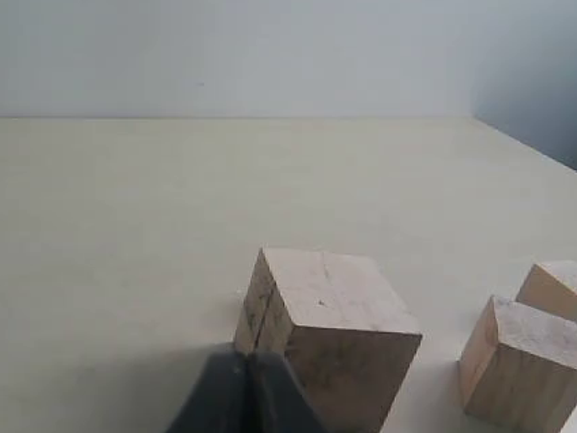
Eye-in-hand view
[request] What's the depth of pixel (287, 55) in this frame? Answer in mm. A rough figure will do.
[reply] Looks like 844 mm.
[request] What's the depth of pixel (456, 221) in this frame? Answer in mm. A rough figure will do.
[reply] Looks like 737 mm.
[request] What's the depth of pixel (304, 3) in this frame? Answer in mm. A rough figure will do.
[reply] Looks like 818 mm.
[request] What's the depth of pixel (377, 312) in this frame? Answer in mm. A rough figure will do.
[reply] Looks like 390 mm.
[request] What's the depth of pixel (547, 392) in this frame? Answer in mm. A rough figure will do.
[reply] Looks like 439 mm.
